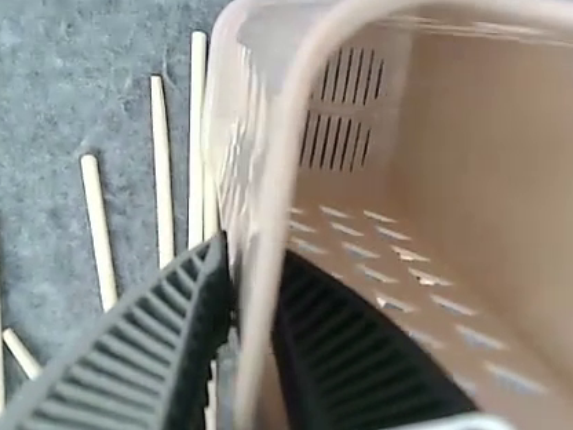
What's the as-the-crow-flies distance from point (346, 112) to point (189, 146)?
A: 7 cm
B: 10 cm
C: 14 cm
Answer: A
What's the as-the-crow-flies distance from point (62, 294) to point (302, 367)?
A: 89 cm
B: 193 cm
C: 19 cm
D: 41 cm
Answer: C
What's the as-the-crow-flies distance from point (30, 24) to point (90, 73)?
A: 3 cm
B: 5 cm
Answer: A
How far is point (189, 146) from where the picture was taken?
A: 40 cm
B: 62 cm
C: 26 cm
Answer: C
